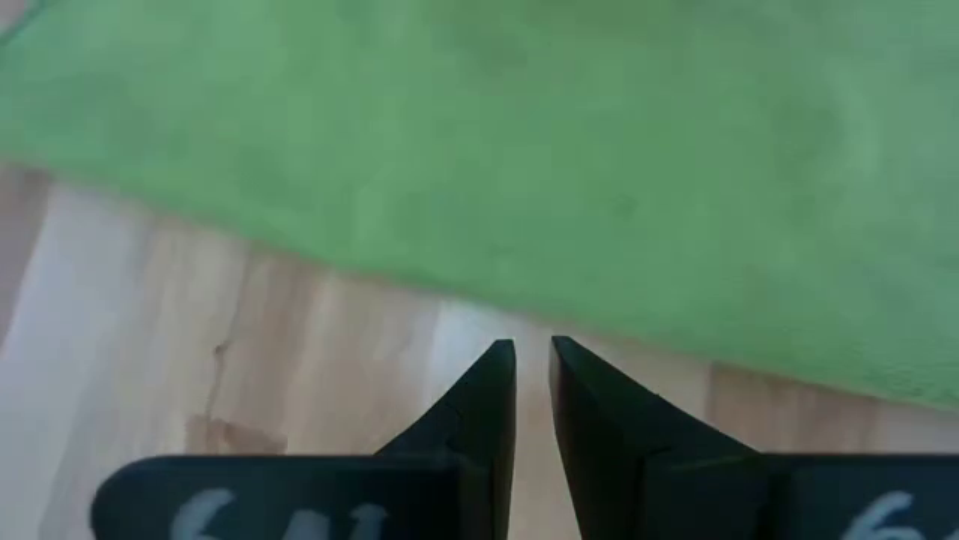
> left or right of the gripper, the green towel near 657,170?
right
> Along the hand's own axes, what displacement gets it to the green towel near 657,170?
0.050 m to the right / 0.032 m up / 0.075 m forward
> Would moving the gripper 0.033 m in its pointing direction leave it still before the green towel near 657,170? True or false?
true
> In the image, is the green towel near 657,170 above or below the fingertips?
above
